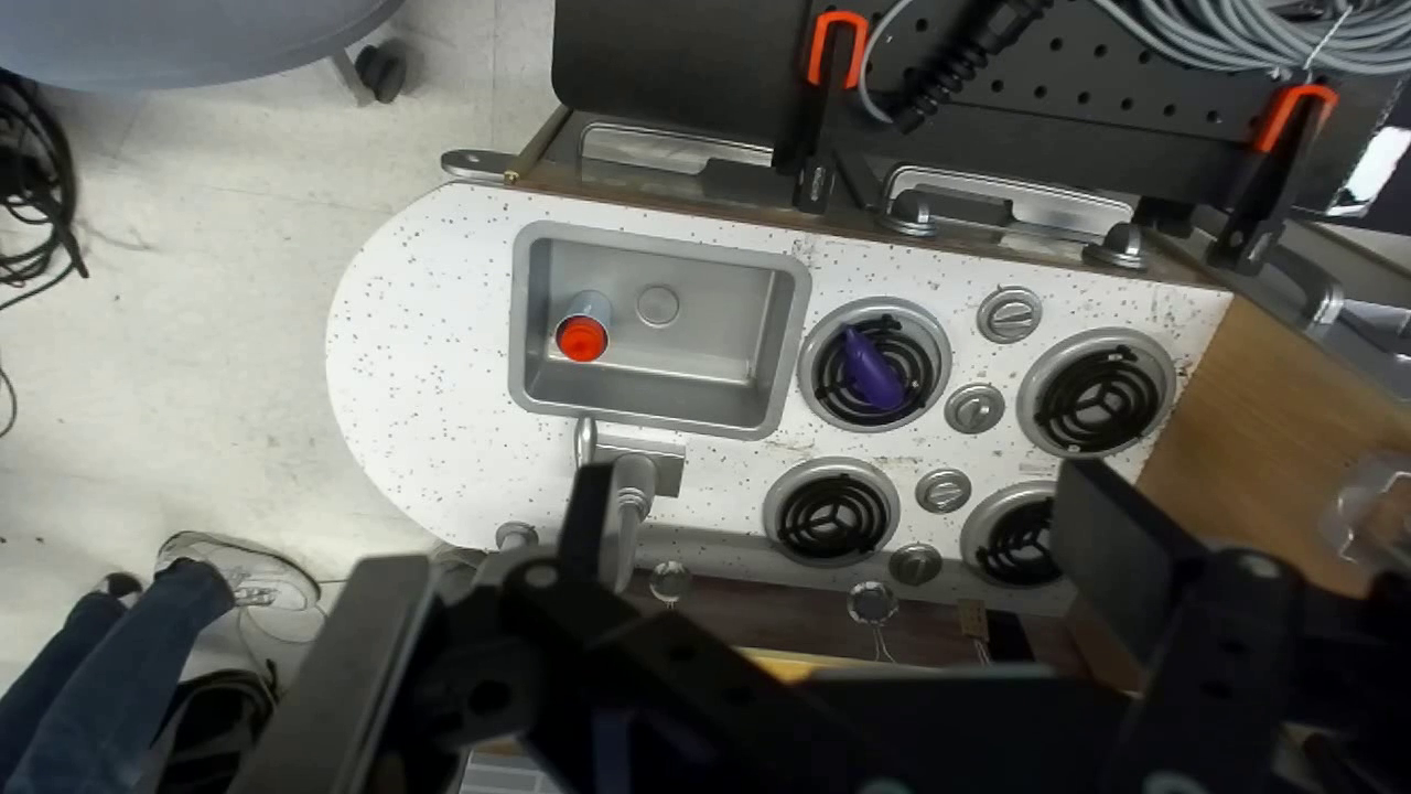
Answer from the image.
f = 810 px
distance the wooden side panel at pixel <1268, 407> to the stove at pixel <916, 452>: 28.0 centimetres
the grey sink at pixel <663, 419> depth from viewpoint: 75.4 centimetres
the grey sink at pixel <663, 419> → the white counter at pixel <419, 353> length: 22.9 centimetres
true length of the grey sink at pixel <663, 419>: 25.3 centimetres
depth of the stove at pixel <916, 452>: 77.5 centimetres
